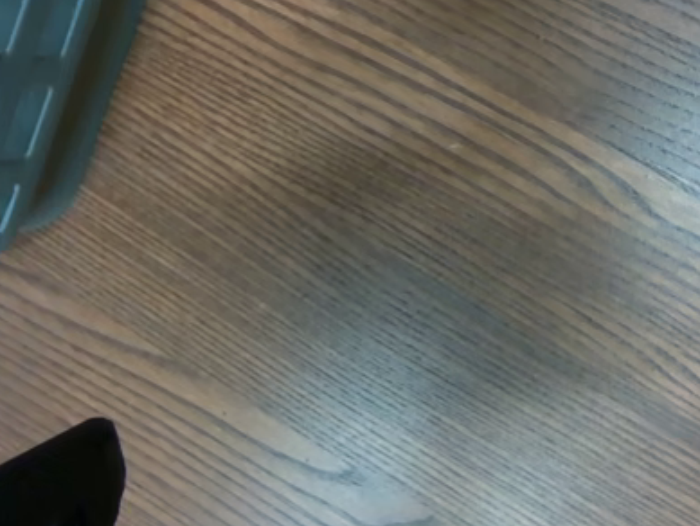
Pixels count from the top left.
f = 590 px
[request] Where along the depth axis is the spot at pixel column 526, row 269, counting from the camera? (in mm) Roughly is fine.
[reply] About 206 mm.
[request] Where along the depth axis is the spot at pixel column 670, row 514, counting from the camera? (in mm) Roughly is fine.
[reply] About 208 mm.
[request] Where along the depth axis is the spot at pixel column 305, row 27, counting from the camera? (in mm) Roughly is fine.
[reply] About 213 mm.
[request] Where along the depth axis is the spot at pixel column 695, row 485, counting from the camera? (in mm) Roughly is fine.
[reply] About 202 mm.
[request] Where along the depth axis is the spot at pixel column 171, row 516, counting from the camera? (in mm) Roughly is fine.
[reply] About 286 mm.
